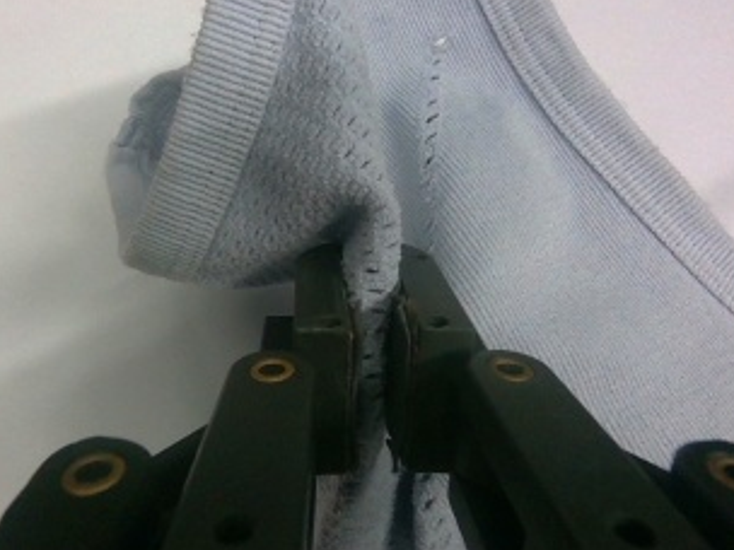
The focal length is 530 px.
**Point (1, 184) is how far from the camera? I need it in inches.**
7.7 inches.

**How far into the scene is point (278, 116), counting from the camera? I need it in inches.**
3.5 inches.

**What depth would a depth sensor at the camera report for point (324, 314)? I need it in inches.**
3.3 inches.

**If I'm looking through this camera, how far away is point (288, 95)? I need it in inches.**
3.5 inches.

**Which has the larger depth value, point (102, 131) or point (402, 425)?**
Point (102, 131).

**How far away does point (336, 186) sit from the point where this was shot? I need it in inches.**
3.7 inches.

**Checking: how far is point (324, 314) from point (336, 186)? I need it in inches.**
1.0 inches.

**If you measured straight from point (278, 116) to point (1, 184) with a ruler, what would you get? I need it in inches.**
6.6 inches.

